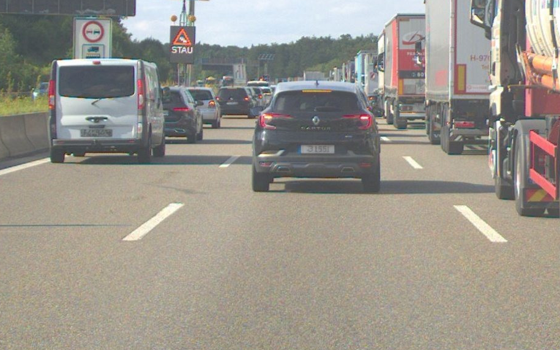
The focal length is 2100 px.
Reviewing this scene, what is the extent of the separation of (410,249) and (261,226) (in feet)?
11.1

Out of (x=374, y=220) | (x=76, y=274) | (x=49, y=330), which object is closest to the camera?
(x=49, y=330)

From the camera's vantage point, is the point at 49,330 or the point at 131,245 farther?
the point at 131,245

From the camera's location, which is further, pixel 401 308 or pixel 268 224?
pixel 268 224

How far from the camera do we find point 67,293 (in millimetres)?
15183

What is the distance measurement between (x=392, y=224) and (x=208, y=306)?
839 cm

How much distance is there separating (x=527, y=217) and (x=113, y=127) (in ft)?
53.0

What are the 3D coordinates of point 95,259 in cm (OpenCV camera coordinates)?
(-159, 72, 1813)

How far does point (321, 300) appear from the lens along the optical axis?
577 inches

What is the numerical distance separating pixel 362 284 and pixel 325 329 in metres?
2.86

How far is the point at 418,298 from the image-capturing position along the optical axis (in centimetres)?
1491

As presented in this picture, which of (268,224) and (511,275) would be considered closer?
(511,275)

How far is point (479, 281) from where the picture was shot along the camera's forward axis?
1603 cm

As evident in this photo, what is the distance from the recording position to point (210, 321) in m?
13.5

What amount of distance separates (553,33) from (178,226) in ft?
17.1

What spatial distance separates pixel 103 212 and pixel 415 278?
8506mm

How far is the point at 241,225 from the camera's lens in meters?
22.4

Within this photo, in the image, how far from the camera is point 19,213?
956 inches

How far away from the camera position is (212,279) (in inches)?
636

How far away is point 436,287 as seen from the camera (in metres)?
15.7

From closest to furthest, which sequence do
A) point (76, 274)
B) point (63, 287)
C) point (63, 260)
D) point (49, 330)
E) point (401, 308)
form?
point (49, 330) → point (401, 308) → point (63, 287) → point (76, 274) → point (63, 260)

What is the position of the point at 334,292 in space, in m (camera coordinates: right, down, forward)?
(0.40, 0.84, 15.24)

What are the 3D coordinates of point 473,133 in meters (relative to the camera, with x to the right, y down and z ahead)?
(4.14, -0.88, 44.74)
